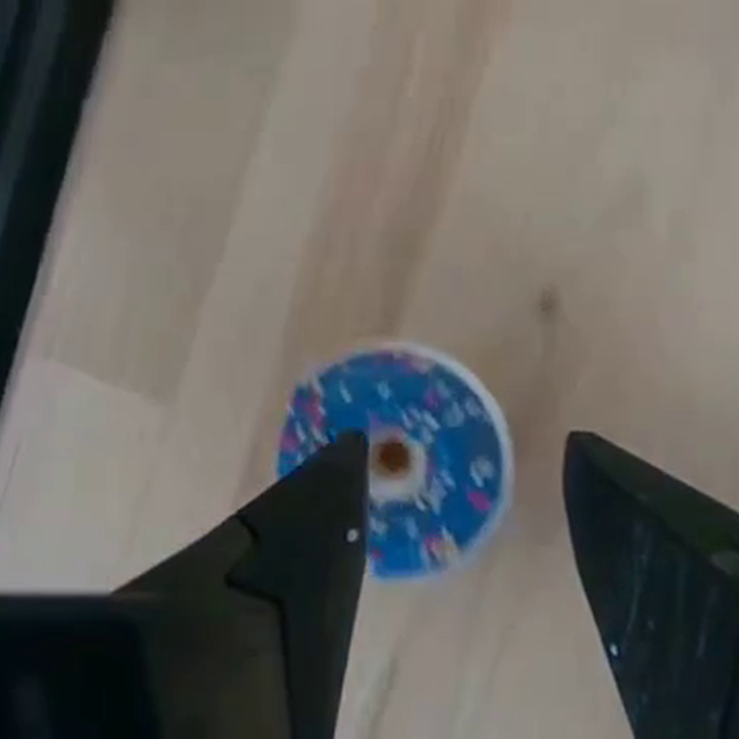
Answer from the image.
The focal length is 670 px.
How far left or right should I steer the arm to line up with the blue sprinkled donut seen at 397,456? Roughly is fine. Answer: Left: 1 cm
